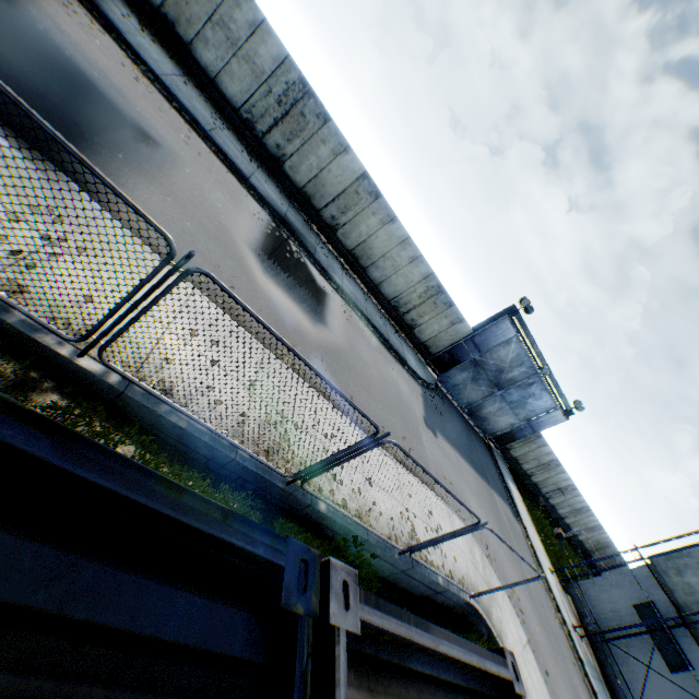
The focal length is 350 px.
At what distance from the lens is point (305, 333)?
10.5 meters

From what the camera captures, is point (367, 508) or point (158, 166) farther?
point (158, 166)

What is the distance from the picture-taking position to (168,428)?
511 cm

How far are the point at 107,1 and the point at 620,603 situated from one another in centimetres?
3557

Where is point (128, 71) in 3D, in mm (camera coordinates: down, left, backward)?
(-7810, 6214, -9820)

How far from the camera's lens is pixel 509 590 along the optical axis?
13.8 m

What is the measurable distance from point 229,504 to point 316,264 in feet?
36.6

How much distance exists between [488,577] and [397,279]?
44.4ft

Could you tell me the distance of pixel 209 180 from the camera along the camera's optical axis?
413 inches

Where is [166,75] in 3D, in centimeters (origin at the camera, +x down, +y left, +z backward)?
(-892, 597, -1140)

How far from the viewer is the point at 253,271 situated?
9.87 metres

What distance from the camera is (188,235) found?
812cm

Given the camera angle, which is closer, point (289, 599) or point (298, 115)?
point (289, 599)

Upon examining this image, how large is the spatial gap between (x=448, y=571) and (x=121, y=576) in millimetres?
10780

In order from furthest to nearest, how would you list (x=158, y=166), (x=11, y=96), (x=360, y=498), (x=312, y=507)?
(x=158, y=166), (x=360, y=498), (x=312, y=507), (x=11, y=96)

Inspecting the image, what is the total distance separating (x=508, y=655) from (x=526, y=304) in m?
19.9

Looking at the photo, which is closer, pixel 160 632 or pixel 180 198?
pixel 160 632

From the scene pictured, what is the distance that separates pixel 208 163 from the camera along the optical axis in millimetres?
11062

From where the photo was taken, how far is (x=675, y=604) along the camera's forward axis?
18984mm

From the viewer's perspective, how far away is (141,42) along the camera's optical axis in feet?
36.5

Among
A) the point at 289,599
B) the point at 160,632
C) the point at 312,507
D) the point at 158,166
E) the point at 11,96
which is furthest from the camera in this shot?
the point at 158,166

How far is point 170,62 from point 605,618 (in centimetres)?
3424

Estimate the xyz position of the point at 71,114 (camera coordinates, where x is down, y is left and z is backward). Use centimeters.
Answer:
(-467, 552, -694)
